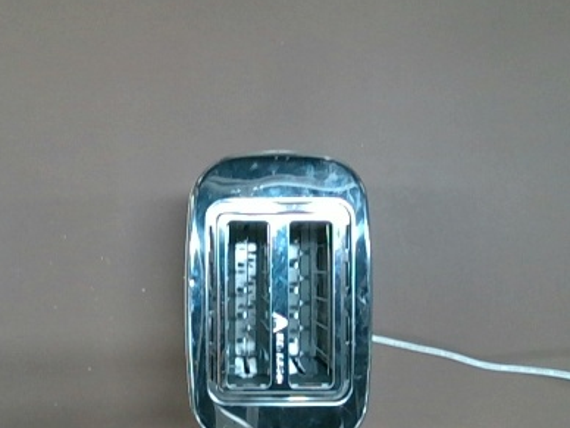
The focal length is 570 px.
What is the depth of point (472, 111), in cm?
64.7
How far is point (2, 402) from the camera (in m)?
0.655
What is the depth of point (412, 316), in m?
0.648
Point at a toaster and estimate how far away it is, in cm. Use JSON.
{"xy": [279, 302], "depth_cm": 47.4}
